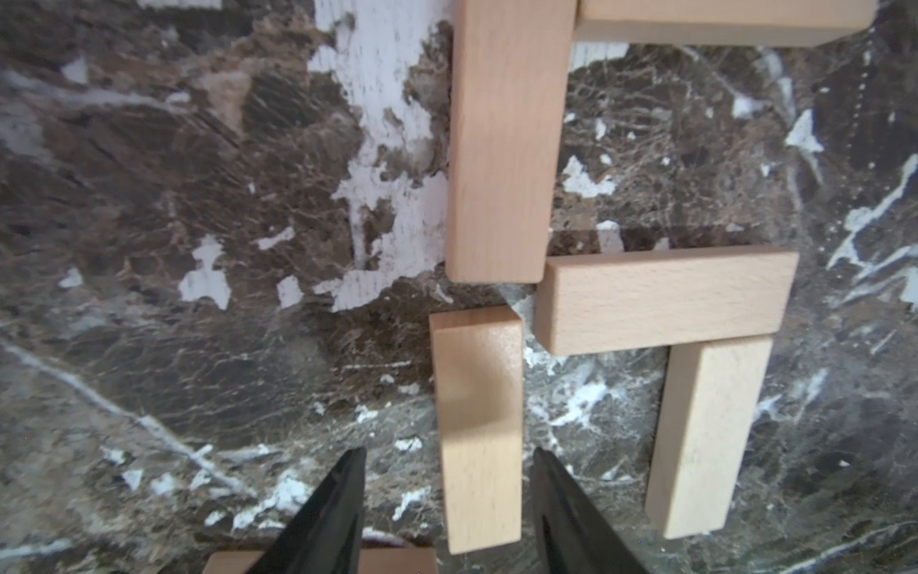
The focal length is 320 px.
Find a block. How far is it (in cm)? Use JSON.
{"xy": [476, 339], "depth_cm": 10.0}
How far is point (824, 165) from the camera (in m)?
0.117
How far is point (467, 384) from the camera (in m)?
0.104
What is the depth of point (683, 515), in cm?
13.6
